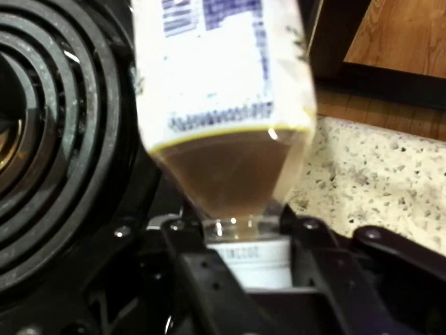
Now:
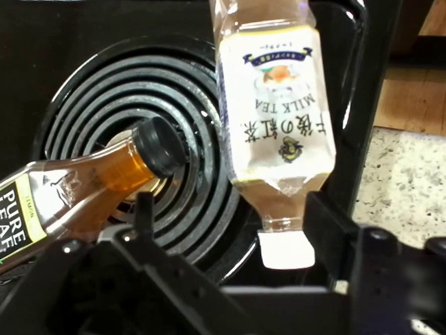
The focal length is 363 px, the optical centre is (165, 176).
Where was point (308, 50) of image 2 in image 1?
out of view
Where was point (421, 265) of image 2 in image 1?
on the gripper
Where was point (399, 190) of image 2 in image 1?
[318, 188]
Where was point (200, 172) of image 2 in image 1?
[56, 141]
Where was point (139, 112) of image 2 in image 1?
out of view
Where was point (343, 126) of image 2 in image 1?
hidden
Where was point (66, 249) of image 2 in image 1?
on the gripper
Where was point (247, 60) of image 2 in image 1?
out of view
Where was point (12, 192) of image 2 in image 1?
out of view
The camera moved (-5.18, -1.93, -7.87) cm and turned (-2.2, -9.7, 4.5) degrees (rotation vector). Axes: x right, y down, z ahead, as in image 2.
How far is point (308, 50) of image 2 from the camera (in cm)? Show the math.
Match in image 1: out of view, so can't triangulate
Depth by eye ≈ 20.7 cm
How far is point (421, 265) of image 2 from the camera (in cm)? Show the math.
Match in image 1: it moves with the camera, so can't triangulate
Depth by eye ≈ 11.5 cm
